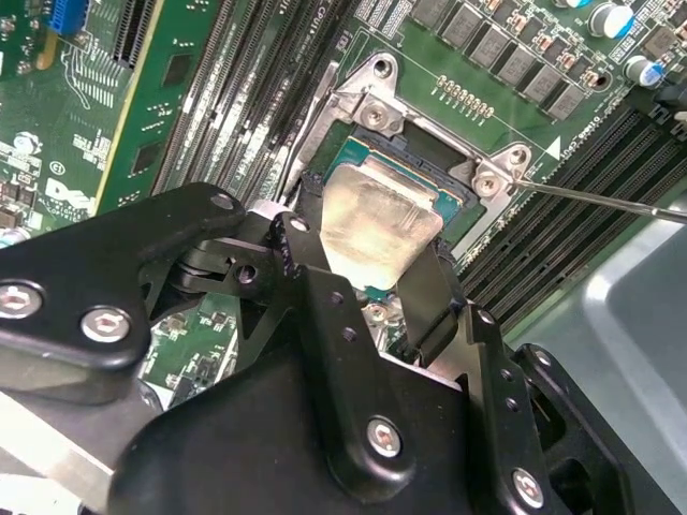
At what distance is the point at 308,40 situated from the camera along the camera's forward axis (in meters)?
0.126

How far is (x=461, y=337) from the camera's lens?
0.372 feet

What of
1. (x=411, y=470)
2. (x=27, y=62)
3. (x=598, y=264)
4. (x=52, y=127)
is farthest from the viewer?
(x=598, y=264)

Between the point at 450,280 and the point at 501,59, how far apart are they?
0.225 ft

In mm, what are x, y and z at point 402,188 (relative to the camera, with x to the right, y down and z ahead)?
(20, -22, 140)

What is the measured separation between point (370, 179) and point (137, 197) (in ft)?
0.259

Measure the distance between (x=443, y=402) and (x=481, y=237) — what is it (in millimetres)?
94

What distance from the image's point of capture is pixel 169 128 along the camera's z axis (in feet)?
0.442

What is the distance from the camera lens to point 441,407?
0.084 m

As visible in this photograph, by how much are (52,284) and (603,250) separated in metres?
0.181

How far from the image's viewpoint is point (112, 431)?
0.057 meters

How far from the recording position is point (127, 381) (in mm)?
60

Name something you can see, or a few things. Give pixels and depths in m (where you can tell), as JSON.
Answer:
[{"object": "thin steel rod", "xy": [601, 201]}, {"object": "cpu", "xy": [377, 220], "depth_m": 0.145}]

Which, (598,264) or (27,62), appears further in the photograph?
(598,264)

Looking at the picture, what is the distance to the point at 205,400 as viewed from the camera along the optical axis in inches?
2.44

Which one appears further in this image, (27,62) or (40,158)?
(40,158)

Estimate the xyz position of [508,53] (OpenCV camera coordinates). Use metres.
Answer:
(0.050, -0.060, 0.126)

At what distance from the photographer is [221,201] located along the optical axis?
0.106m
